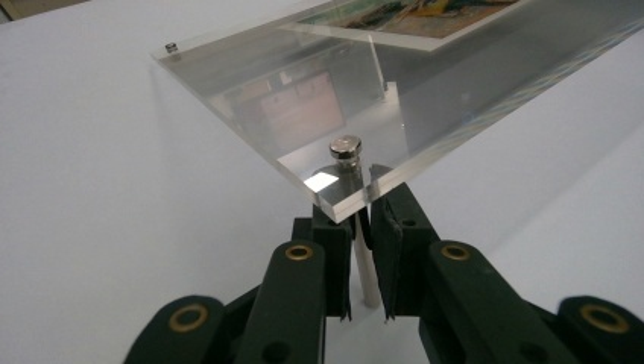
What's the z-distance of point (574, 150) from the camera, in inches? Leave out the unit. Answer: 6.5
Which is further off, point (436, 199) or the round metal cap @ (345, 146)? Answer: point (436, 199)
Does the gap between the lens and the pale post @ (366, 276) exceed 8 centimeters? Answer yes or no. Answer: Yes
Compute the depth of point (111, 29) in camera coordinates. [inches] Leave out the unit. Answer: 11.6
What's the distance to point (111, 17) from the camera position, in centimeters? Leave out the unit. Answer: 31.4
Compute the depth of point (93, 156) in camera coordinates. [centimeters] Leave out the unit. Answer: 18.7
